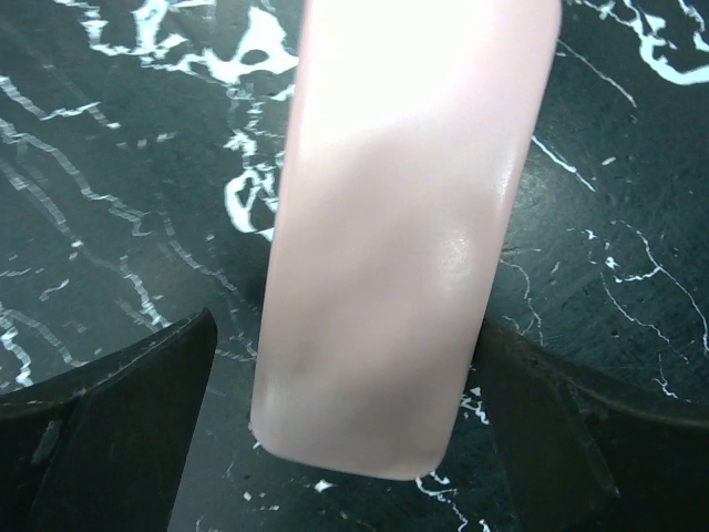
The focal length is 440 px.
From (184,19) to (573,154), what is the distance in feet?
0.46

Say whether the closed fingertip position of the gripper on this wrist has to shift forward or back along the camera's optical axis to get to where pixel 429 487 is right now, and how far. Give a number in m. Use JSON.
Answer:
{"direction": "forward", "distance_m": 0.035}

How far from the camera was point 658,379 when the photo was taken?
0.546 ft

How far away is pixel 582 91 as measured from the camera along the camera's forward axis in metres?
0.14

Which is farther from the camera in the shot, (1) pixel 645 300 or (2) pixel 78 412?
(1) pixel 645 300

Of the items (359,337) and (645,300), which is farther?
(645,300)

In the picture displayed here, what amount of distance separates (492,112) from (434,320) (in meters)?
0.06

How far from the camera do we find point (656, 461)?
6.0cm

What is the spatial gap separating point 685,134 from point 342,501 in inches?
7.54

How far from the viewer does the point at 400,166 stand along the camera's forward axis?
0.12 meters

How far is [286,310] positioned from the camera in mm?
135

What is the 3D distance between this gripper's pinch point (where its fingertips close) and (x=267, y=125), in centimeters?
7.3

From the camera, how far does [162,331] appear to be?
0.12 meters

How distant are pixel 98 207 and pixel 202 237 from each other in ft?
0.13

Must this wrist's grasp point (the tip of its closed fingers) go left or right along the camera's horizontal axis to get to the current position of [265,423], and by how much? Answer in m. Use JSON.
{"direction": "left", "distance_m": 0.025}

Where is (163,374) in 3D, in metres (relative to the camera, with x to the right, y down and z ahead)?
(-0.046, 0.026, 0.108)

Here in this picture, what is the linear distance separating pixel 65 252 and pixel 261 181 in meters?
0.08

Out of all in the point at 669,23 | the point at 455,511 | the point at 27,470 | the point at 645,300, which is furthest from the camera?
the point at 455,511

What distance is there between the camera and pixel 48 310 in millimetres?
172

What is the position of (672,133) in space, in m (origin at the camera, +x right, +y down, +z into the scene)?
(0.110, -0.045, 0.144)

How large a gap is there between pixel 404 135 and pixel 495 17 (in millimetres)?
38

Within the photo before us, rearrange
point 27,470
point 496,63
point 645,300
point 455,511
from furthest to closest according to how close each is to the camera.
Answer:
point 455,511 → point 645,300 → point 496,63 → point 27,470

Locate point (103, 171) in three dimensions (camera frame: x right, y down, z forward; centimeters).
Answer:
(-8.9, -3.6, 15.7)

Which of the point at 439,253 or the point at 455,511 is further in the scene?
the point at 455,511

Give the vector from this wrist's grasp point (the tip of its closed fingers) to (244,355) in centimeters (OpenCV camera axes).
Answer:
(-3.9, 1.5, 2.4)

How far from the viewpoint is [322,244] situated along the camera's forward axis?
0.13 metres

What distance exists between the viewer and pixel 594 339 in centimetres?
16.4
